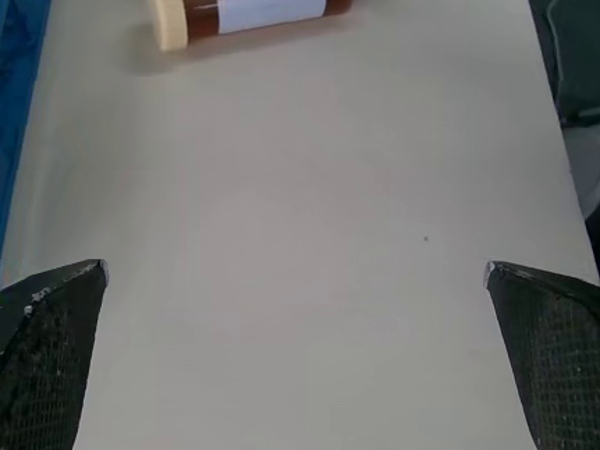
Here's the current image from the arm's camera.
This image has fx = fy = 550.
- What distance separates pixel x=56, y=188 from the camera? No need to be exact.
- The range from the camera to pixel x=56, y=188 is 23 cm.
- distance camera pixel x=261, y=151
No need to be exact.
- Pixel x=261, y=151 lies at roughly 25 cm from the camera.
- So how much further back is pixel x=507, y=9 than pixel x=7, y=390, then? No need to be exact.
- The depth gap between pixel x=7, y=390 and the farther pixel x=507, y=9 is 26 cm.
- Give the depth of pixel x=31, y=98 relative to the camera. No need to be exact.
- The range from the camera to pixel x=31, y=98 is 24 cm.
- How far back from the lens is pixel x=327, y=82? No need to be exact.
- Pixel x=327, y=82 sits 27 cm from the camera.
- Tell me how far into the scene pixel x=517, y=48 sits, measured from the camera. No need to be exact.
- The camera's distance to pixel x=517, y=48 comes out to 30 cm.
